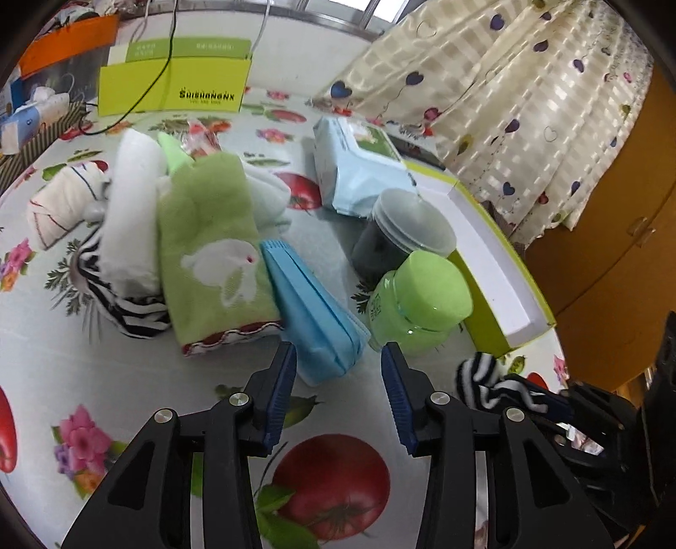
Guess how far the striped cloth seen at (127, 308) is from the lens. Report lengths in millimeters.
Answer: 106
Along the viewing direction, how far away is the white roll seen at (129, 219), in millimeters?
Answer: 103
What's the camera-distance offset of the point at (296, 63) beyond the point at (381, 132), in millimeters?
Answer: 146
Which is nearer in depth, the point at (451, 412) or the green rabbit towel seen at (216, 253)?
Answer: point at (451, 412)
